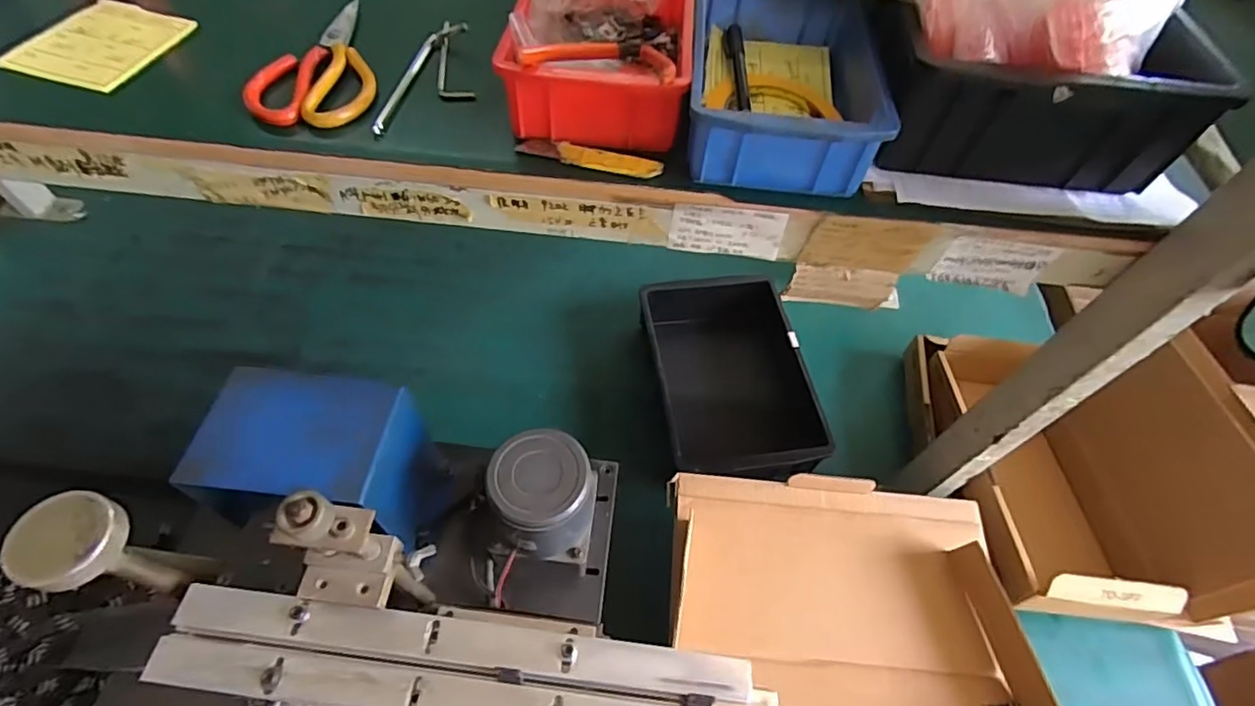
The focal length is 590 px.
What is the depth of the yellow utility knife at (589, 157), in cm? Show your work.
Edges: (518, 144), (662, 173)
Actual span parallel to the image plane ≈ 10.6 cm
Span in pixels = √((662 - 518)² + (173 - 144)²) = 147 px
Distance from the camera = focal length × actual span / span in pixels = 590 × 10.6 / 147 = 42.5 cm
